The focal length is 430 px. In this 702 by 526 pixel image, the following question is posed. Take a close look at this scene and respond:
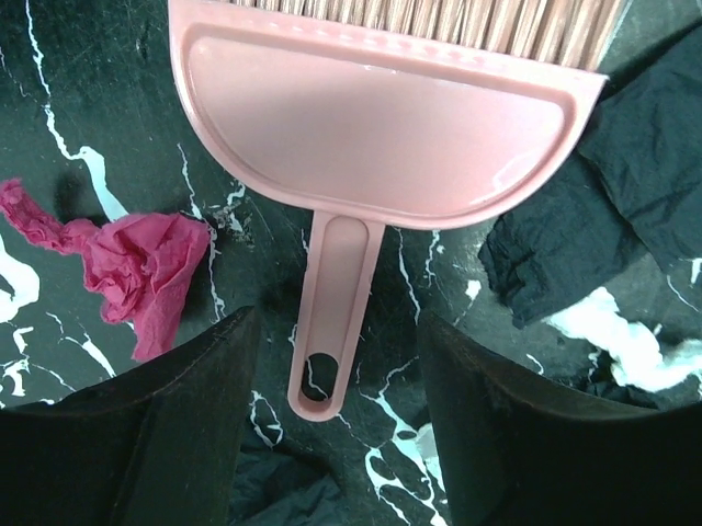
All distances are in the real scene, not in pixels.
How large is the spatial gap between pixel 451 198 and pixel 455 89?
1.23 inches

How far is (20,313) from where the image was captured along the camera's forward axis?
0.17 m

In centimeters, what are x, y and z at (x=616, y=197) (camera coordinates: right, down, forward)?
(7.9, -2.0, 12.3)

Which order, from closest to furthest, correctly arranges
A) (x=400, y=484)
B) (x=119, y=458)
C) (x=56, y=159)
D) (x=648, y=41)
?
(x=119, y=458) < (x=648, y=41) < (x=56, y=159) < (x=400, y=484)

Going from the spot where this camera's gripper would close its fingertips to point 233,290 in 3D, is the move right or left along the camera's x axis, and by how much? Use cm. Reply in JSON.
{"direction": "left", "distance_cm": 3.8}

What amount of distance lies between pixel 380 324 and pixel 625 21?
11.6cm

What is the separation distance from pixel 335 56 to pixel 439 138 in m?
0.04

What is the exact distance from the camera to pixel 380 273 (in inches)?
5.82

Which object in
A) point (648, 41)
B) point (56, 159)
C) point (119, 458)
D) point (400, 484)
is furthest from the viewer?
point (400, 484)

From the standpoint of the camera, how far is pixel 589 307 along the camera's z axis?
13.3 cm

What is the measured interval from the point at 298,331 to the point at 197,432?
6.9 cm

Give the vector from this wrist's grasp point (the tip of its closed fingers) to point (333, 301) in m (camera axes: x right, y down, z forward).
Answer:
(-0.001, -0.006, -0.001)

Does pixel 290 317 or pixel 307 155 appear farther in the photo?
pixel 290 317

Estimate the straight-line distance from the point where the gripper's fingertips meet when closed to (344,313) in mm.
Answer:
3

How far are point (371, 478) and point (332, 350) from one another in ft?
0.21

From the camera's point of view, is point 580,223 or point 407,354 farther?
point 407,354

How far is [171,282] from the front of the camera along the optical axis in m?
0.13

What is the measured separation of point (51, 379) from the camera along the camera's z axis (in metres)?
0.17

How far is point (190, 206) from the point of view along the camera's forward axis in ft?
0.48

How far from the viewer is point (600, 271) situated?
128 millimetres

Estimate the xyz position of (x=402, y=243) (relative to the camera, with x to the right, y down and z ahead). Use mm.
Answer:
(20, -8, 144)

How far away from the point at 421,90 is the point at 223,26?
58mm

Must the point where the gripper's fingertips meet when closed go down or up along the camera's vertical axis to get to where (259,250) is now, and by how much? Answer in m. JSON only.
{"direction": "up", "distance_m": 0.024}

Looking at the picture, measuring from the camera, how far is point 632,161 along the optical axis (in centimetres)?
12.0

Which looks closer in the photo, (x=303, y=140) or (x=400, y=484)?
(x=303, y=140)

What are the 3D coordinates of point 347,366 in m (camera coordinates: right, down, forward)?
(0.002, 0.036, 0.155)

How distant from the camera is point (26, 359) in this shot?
0.17 meters
